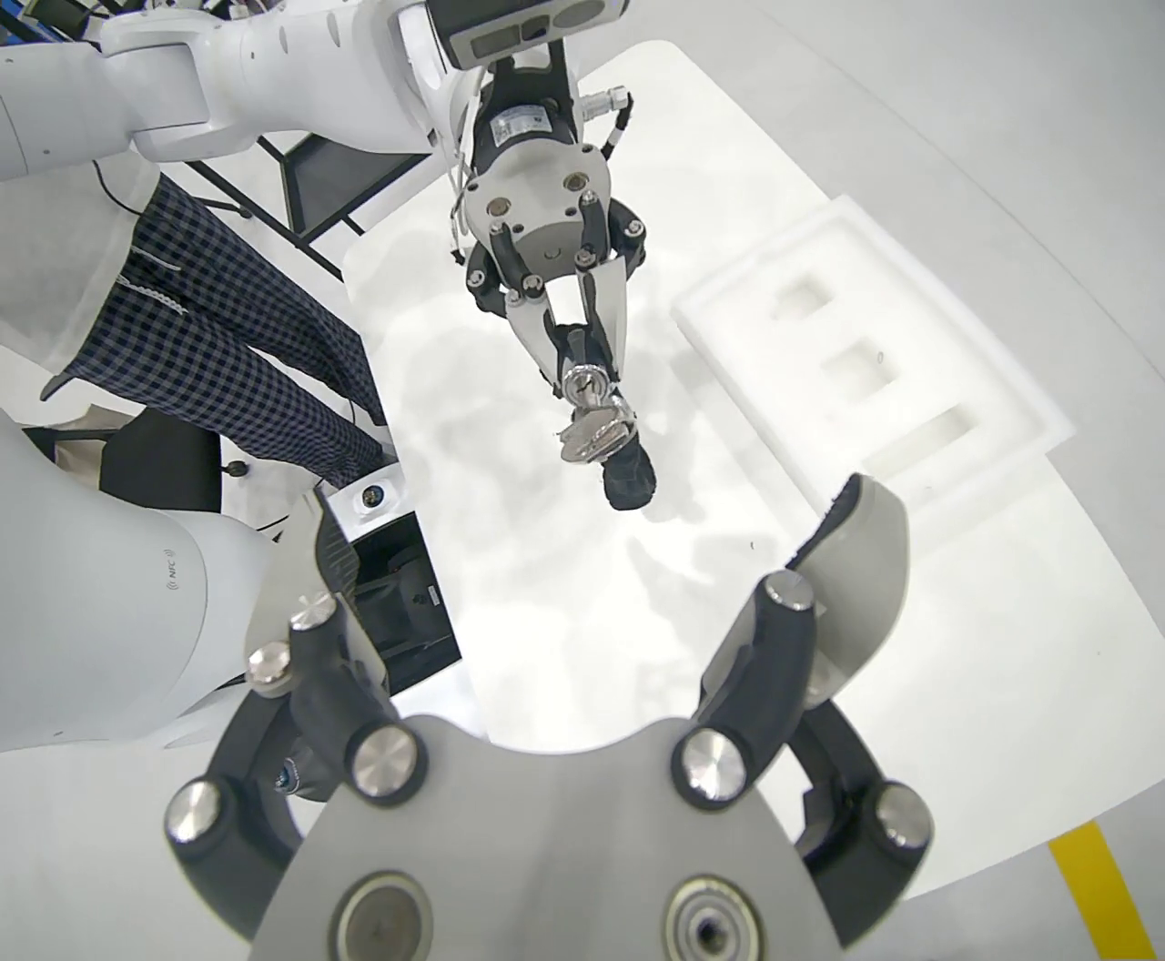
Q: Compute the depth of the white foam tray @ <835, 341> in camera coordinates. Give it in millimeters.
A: I'd estimate 408 mm.
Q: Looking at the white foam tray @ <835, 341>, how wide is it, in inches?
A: I'd put it at 12.1 in.
